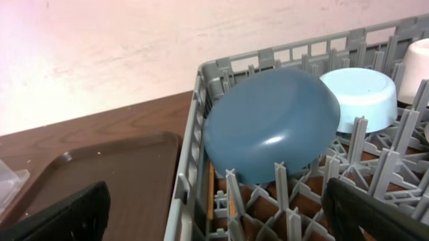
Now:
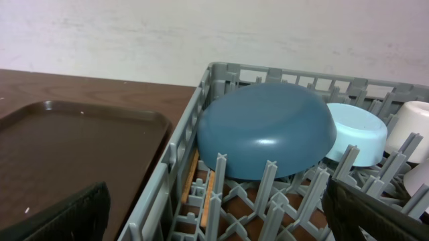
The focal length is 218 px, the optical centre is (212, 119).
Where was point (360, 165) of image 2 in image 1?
[375, 129]
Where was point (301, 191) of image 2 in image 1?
[321, 172]
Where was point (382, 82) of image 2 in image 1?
[381, 25]
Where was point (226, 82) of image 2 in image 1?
[221, 78]
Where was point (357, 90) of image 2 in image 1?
[356, 43]
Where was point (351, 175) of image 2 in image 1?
[369, 140]
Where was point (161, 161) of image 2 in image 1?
[175, 196]
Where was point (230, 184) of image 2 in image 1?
[251, 186]
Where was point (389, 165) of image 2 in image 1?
[404, 125]
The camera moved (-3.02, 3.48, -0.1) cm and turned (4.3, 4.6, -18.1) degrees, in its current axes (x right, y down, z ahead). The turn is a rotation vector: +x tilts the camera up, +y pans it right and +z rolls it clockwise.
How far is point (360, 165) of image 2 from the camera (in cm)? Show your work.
In image 1: (375, 129)
Lens distortion: small
With the camera's turn undone = (375, 129) rotated by (-4.3, -4.6, 18.1) degrees = (339, 190)
Parallax in y = 190 - 165 = 25 px
Pixels from centre = 190 - 119 = 71 px
Depth = (focal length * move down - pixels from centre * move ahead) / parallax = (218 * 3.48 - 71 * (-0.1)) / 25 = (758.64 - (-7.1)) / 25 = 765.74 / 25 = 30.6 cm
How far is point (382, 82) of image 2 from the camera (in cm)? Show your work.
In image 1: (381, 25)
Lens distortion: small
With the camera's turn undone = (381, 25) rotated by (-4.3, -4.6, 18.1) degrees = (368, 98)
Parallax in y = 98 - 82 = 16 px
Pixels from centre = 98 - 119 = -21 px
Depth = (focal length * move down - pixels from centre * move ahead) / parallax = (218 * 3.48 - (-21) * (-0.1)) / 16 = (758.64 - 2.1) / 16 = 756.54 / 16 = 47.3 cm
